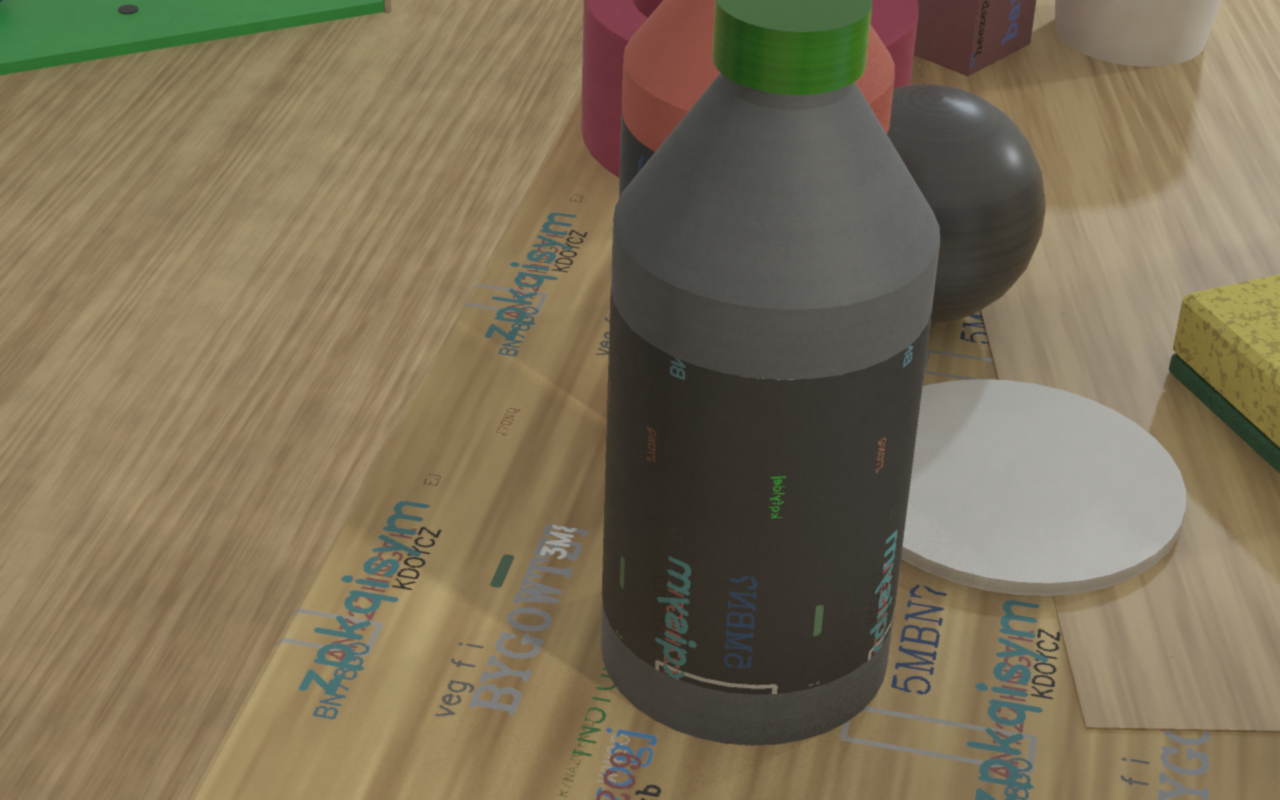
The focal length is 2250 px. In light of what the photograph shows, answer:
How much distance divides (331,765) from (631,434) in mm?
98

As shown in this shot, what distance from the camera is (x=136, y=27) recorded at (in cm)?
249.7

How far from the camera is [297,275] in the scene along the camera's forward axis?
2.099 metres

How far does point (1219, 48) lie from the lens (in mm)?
796

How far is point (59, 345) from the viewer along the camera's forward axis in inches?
78.27

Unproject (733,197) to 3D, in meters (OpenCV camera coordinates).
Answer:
(0.018, -0.039, 0.431)

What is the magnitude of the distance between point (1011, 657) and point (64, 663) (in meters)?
1.236

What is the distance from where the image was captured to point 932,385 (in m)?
0.605

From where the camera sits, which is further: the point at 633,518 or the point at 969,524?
the point at 969,524

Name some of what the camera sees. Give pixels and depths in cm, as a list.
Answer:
- coaster (1036, 490): 56.7 cm

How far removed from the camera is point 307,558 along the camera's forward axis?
1.751m

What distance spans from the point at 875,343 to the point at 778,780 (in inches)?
4.10

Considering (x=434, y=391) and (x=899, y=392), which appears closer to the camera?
(x=899, y=392)

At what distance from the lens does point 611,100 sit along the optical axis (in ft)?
2.276

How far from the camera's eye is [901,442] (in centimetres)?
46.6

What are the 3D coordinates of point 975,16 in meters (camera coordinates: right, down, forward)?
(0.113, -0.129, 0.758)

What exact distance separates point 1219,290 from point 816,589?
0.641 feet

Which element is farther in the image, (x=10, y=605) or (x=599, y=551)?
(x=10, y=605)
